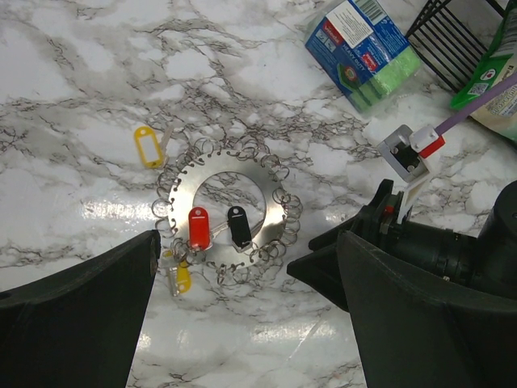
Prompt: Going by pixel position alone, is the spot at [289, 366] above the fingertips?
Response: No

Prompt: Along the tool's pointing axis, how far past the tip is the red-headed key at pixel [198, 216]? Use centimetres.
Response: Around 13.0 cm

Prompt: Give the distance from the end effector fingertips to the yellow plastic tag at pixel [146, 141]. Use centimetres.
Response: Around 25.3 cm

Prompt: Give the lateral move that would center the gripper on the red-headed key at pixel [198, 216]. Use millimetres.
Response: Left 63 mm

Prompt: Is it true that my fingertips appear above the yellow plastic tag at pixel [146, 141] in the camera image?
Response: No

